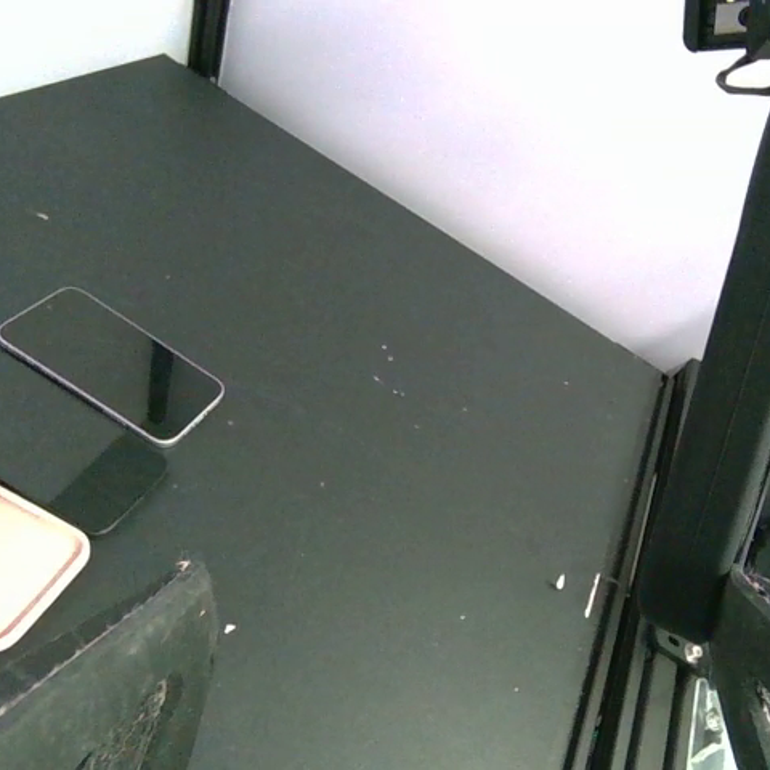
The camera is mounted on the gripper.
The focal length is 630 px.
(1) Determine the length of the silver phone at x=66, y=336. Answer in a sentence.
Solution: That's around 0.151 meters.
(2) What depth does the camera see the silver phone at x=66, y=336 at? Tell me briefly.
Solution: Close to 0.458 meters.
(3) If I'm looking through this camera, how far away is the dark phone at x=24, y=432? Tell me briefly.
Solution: 0.403 meters or so.
